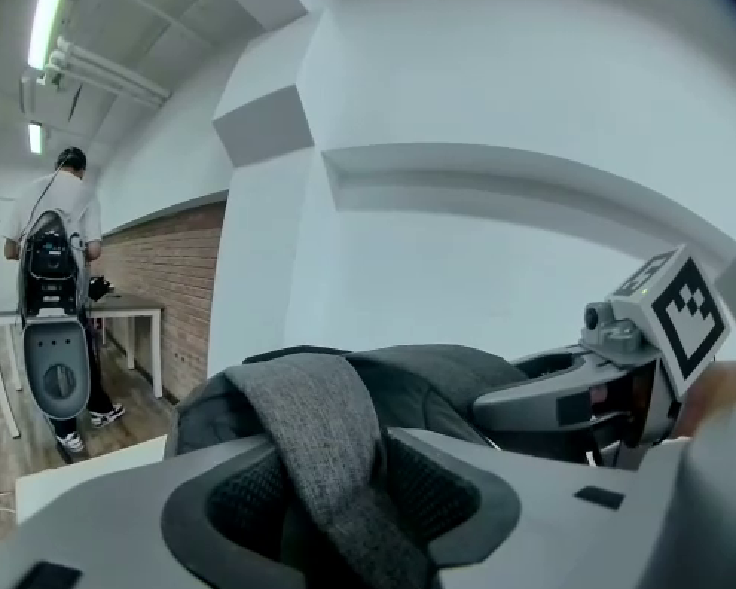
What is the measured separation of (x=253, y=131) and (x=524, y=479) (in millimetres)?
1025

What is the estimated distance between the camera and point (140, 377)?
1.64 meters

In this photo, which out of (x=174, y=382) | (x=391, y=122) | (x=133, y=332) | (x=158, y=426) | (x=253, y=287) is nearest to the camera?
(x=391, y=122)

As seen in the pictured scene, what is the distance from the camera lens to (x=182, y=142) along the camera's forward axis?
3.905 ft

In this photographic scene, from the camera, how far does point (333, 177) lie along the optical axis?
0.80 m

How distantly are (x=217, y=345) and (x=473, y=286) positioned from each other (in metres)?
0.99

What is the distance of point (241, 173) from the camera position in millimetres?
809

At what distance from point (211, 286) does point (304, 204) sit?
0.90 meters

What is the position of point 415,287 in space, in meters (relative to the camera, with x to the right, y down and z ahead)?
(0.156, -0.023, 0.741)

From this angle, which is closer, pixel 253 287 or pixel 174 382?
pixel 253 287

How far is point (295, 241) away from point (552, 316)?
818 mm

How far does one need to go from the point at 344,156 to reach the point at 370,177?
0.13 metres

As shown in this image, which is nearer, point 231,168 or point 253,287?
point 253,287

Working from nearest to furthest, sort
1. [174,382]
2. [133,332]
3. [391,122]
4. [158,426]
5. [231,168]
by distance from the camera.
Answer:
1. [391,122]
2. [231,168]
3. [158,426]
4. [174,382]
5. [133,332]

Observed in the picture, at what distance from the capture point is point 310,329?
789mm

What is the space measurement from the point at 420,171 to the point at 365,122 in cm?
24.6

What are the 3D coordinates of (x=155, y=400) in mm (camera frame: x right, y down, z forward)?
(-1907, 915, 1377)

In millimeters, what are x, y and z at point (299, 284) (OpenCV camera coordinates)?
(-220, -34, 710)

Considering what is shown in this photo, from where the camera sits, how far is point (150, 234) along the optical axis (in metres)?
1.57

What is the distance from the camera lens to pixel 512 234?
0.65m

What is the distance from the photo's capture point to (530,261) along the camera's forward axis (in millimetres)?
624

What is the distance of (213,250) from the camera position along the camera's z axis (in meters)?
1.17

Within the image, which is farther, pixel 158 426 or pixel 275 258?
pixel 158 426
